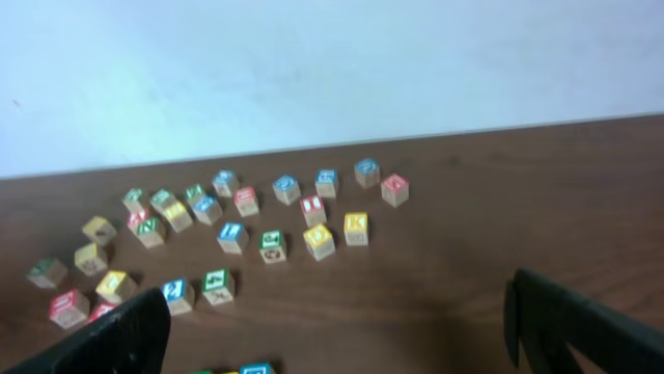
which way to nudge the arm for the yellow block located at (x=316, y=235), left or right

Left.

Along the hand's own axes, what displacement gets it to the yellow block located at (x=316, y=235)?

Left: 1.8 cm, down: 17.3 cm and forward: 30.6 cm.

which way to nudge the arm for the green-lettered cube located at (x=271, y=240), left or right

Left.

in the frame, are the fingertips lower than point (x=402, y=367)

No.

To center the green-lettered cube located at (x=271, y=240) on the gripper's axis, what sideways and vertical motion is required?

Left: 7.9 cm and down: 18.3 cm.

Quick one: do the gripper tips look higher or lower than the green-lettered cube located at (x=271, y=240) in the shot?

Lower.

